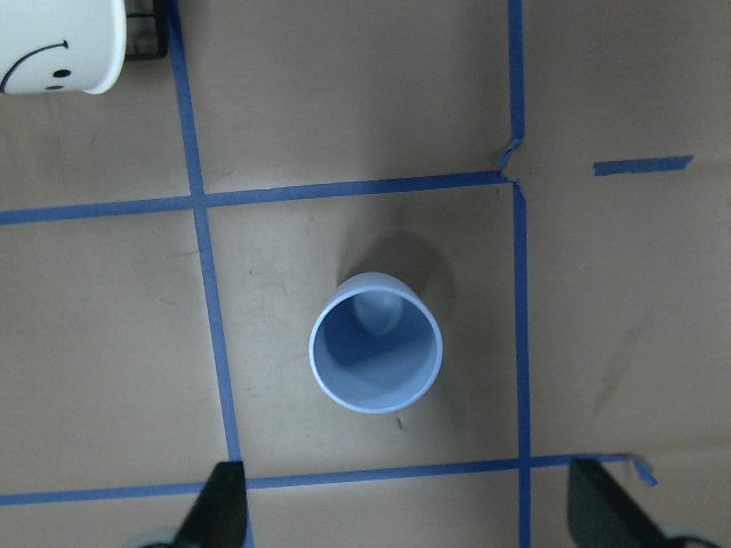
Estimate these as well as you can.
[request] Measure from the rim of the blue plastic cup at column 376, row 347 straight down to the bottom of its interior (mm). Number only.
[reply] 100
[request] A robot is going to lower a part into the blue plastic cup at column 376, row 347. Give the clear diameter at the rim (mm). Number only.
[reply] 73
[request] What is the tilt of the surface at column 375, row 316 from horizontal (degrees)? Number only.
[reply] 2
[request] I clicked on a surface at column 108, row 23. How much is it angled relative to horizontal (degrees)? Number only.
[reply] 29
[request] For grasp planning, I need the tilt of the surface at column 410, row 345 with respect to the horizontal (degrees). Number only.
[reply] 82
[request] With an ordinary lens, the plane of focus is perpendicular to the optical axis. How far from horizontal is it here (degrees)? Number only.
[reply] 12
